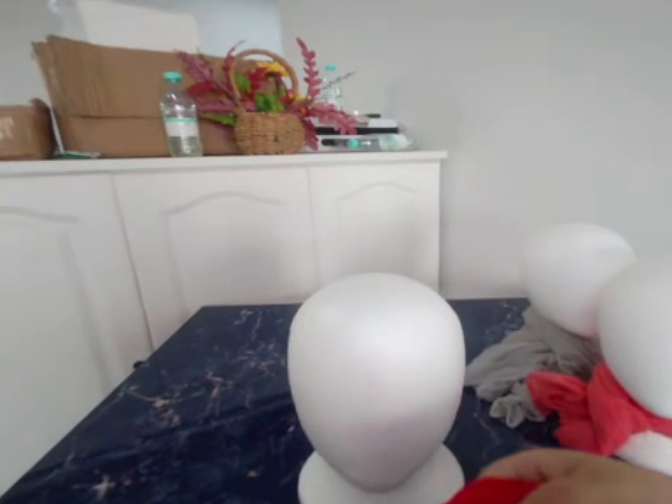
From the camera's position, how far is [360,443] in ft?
1.132

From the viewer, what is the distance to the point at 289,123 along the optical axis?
0.953 meters

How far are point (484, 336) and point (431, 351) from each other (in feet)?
1.572

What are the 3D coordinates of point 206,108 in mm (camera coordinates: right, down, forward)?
(-282, -425, 1034)

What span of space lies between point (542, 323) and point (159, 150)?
85.4 centimetres

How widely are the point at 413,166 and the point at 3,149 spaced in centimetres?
84.9

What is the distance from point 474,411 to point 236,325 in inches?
20.89

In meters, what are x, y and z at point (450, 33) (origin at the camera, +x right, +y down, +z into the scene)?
(0.507, -1.279, 1.901)

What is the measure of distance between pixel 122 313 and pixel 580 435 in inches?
35.35

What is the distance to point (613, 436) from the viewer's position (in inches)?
16.99

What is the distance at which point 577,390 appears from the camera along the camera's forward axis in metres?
0.493

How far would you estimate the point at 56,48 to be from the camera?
0.871 m

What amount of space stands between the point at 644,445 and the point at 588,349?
16.4 cm

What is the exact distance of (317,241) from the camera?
1.164 meters

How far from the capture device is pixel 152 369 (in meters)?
0.768

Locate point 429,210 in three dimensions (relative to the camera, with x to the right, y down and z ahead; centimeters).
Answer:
(27.8, -16.1, 129.0)

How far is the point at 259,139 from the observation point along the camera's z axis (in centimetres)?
96.7

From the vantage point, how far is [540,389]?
1.773ft
